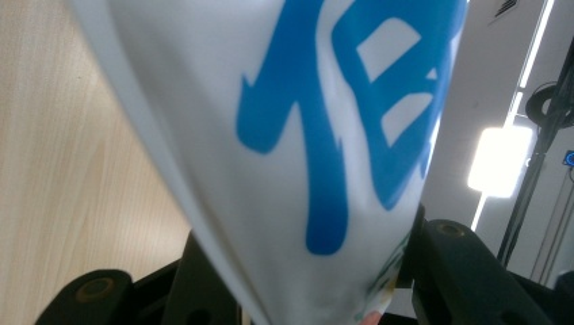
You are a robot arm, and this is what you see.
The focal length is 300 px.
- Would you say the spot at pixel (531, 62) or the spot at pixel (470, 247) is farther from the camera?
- The spot at pixel (531, 62)
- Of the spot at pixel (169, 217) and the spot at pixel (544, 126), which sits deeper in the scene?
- The spot at pixel (544, 126)
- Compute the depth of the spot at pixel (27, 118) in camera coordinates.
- 137 mm
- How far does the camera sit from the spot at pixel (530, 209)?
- 2375 mm
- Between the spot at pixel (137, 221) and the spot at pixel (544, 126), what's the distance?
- 2949 mm
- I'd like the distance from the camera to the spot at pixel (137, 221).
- 268 mm
